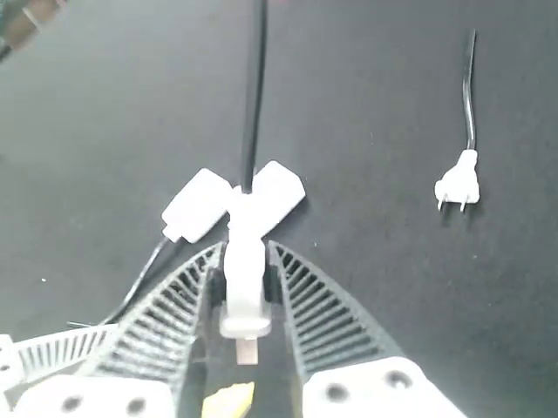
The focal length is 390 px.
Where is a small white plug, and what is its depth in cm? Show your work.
Location: (458, 186)
Endpoints: (437, 181), (477, 179)
Apparent span = √((477 - 437)² + (181 - 179)²) = 40 px
Real span ≈ 2.4 cm
Distance from the camera = focal length × real span / apparent span = 390 × 2.4 / 40 = 23.4 cm
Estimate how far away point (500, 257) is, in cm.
21.9
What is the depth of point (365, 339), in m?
0.089
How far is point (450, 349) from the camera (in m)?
0.203
